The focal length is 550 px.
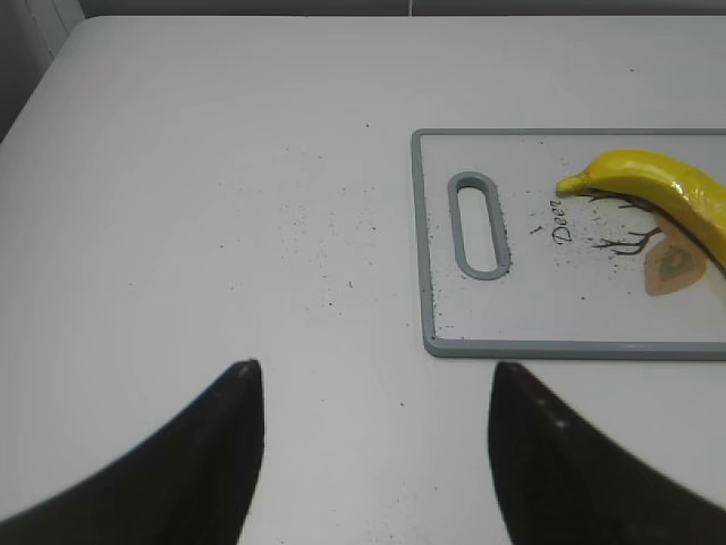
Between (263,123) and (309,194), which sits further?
(263,123)

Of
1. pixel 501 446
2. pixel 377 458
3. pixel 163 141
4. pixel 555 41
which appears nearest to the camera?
pixel 501 446

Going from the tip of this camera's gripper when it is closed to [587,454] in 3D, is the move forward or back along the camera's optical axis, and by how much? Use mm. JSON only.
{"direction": "back", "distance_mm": 32}

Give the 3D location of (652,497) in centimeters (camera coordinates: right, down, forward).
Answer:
(3.7, 3.1, 7.2)

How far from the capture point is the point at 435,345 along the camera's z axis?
1.216 feet

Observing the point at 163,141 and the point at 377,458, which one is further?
the point at 163,141

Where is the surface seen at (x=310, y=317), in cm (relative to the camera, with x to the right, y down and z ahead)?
(-4.0, 4.3, 39.2)

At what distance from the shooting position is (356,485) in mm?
322

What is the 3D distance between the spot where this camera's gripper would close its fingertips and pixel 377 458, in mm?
229

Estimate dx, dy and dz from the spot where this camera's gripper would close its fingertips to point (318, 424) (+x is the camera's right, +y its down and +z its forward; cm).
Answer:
(-3.2, 7.2, 22.5)

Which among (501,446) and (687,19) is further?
(687,19)

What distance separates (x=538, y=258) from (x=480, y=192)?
3.18 inches

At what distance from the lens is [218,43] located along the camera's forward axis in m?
0.607

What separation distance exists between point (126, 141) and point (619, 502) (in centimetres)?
51.9

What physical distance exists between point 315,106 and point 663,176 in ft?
1.012

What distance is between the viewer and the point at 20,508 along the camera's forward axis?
0.217 feet

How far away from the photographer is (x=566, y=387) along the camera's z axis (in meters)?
0.358

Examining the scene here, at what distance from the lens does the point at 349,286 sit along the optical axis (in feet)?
1.340

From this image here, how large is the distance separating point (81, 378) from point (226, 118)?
0.890 ft

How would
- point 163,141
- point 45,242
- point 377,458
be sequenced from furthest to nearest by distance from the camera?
point 163,141 > point 45,242 > point 377,458

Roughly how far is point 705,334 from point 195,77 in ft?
1.646

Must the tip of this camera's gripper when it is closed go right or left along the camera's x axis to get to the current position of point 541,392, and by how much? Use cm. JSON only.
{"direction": "right", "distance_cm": 3.1}

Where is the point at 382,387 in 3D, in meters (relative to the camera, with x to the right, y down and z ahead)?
(0.010, 0.085, 0.360)

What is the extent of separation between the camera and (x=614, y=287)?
15.71 inches

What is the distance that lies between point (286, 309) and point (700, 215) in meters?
0.307

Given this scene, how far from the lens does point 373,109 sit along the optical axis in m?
0.535

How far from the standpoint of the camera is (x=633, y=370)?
0.367 metres
